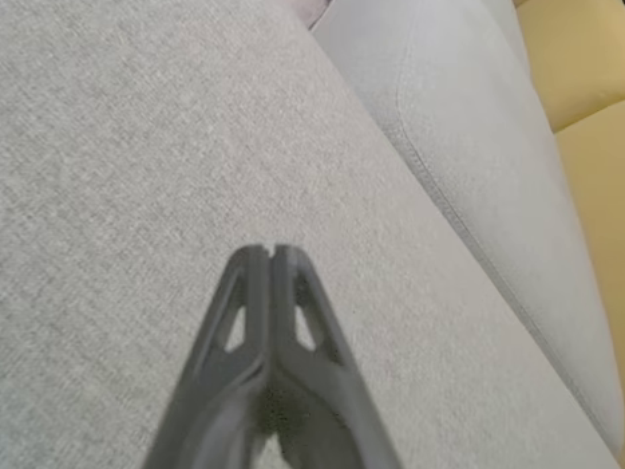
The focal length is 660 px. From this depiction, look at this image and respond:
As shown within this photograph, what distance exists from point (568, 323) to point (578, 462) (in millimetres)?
360

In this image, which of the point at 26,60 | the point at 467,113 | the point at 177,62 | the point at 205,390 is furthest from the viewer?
the point at 467,113

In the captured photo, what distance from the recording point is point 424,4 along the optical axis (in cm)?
100.7

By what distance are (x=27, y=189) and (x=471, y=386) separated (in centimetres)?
24.3

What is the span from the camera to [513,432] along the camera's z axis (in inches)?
13.69

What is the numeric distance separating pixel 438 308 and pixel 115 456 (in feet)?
0.720

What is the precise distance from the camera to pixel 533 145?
1017 mm

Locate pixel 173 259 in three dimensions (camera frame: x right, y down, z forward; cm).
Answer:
(-4.2, 0.7, 19.4)

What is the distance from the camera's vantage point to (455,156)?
67.8cm

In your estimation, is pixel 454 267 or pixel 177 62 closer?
pixel 177 62

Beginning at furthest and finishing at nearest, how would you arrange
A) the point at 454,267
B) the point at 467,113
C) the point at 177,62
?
1. the point at 467,113
2. the point at 454,267
3. the point at 177,62

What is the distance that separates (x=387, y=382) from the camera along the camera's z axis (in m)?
0.264

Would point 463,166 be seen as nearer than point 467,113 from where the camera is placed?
Yes

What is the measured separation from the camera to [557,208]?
954 millimetres

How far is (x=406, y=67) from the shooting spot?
740mm

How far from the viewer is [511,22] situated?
1.974 m

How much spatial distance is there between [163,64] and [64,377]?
12.6 centimetres

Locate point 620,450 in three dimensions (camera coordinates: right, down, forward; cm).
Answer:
(37.7, 26.5, 83.0)

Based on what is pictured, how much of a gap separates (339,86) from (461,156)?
0.322 m

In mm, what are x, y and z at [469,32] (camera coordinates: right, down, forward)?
(251, -326, 1062)

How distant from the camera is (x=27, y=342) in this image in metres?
0.146

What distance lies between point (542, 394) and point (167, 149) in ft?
1.052

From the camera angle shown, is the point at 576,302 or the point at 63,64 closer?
the point at 63,64
